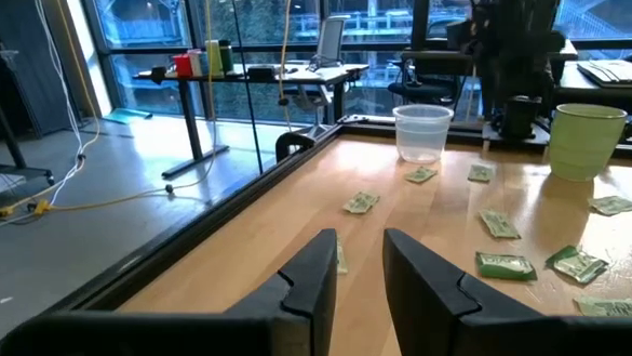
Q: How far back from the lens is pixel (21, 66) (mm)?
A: Roughly 3945 millimeters.
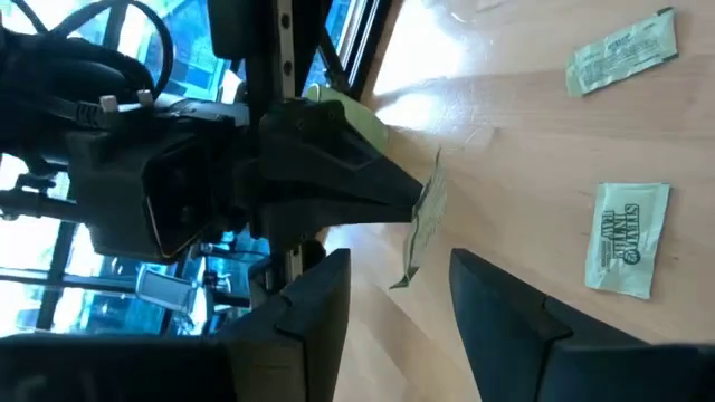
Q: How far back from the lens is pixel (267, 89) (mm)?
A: Roughly 174 millimeters.
